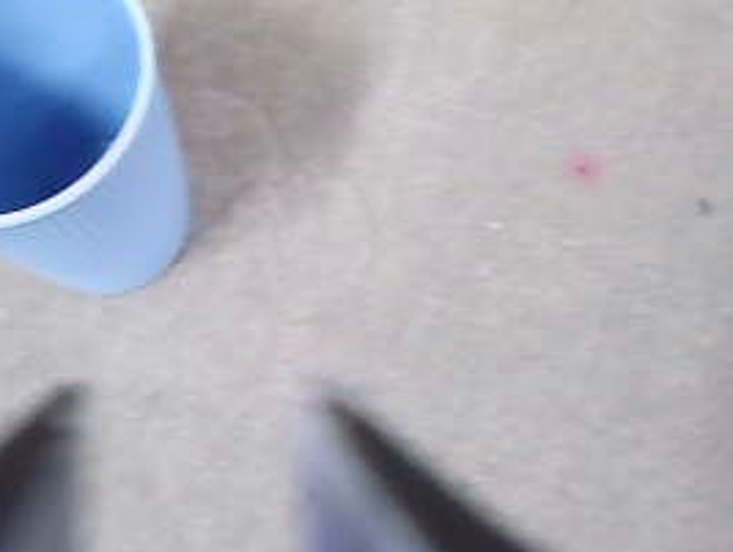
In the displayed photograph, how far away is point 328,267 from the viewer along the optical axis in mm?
399

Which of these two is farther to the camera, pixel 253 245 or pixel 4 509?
pixel 253 245

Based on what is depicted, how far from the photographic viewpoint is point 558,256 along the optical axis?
1.292 feet

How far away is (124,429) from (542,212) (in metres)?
0.148

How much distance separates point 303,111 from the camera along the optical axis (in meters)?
0.415

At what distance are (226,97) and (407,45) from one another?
64mm

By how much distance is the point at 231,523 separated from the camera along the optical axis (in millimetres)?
379

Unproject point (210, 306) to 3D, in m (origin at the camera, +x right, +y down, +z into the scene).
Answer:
(-0.050, 0.010, 0.399)

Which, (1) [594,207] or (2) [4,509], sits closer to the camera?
(2) [4,509]

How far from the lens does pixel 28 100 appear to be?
379mm

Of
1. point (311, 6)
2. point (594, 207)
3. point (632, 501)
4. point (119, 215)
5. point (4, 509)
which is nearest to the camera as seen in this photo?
point (4, 509)

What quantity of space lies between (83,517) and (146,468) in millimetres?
24

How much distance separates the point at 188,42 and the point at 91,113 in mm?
51

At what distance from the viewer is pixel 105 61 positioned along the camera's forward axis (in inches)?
14.49

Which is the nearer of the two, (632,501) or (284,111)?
(632,501)

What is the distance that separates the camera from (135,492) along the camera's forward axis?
0.384 metres

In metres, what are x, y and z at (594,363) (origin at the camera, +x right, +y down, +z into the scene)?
(0.067, 0.026, 0.384)

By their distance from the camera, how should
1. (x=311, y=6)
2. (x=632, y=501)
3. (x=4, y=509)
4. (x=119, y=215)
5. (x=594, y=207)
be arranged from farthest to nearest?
(x=311, y=6)
(x=594, y=207)
(x=632, y=501)
(x=119, y=215)
(x=4, y=509)

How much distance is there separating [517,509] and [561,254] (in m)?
0.079

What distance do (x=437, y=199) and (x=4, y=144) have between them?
0.140 metres

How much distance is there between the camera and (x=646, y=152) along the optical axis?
0.401m

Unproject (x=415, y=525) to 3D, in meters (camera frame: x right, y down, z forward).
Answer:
(0.004, 0.020, 0.101)

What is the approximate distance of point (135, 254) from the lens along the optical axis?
1.204 ft
